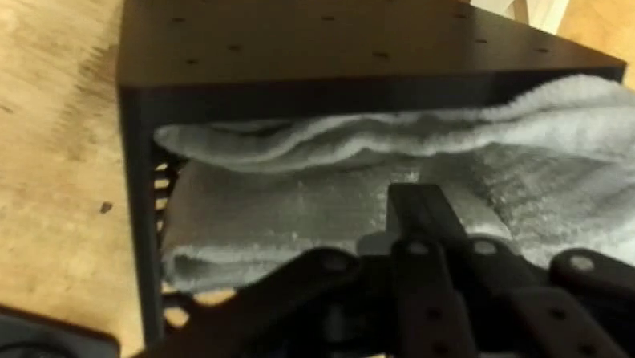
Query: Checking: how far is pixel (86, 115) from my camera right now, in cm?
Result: 26.0
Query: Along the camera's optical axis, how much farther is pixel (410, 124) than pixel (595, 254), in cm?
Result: 3.7
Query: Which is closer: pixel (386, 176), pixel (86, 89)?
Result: pixel (386, 176)
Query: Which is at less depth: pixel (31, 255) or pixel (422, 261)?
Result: pixel (422, 261)
